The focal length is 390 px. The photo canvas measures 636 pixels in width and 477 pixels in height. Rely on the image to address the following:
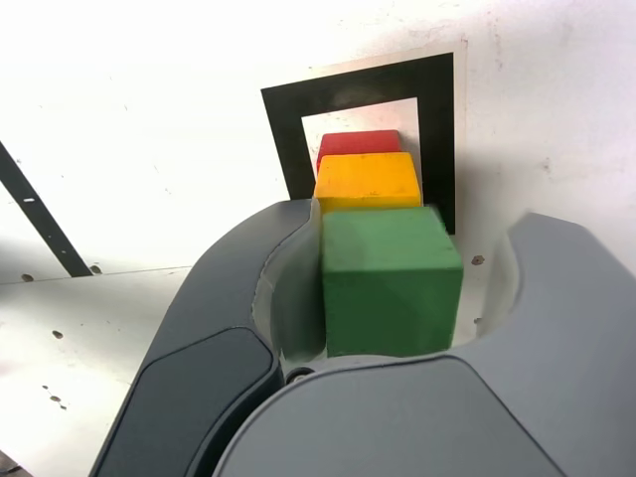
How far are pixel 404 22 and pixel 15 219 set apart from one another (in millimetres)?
285

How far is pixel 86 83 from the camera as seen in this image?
211 mm

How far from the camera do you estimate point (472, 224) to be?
0.237 metres

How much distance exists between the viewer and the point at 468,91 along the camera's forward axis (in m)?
0.194

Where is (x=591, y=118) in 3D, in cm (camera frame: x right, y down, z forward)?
(14.0, -6.1, 19.5)

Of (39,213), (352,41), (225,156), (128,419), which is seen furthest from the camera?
(39,213)

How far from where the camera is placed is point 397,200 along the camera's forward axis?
5.58 inches

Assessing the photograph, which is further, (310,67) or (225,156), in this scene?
(225,156)

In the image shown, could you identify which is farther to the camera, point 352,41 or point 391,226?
point 352,41

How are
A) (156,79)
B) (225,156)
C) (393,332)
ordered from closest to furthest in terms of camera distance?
(393,332) → (156,79) → (225,156)

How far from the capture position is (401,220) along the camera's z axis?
13.1 cm

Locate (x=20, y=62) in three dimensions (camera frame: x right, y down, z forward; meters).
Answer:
(-0.160, -0.096, 0.208)

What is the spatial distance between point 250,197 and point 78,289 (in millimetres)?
177

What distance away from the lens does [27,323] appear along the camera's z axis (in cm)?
34.0

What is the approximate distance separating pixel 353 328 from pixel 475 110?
141 millimetres

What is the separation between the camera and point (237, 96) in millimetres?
207

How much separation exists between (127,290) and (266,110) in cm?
18.7

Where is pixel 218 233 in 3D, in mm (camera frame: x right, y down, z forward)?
(-65, -4, 260)

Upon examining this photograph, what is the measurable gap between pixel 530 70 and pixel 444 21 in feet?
0.159

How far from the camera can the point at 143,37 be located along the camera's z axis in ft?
0.638

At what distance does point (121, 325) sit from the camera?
328 mm

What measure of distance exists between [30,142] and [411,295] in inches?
9.81

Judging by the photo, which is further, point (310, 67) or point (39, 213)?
point (39, 213)
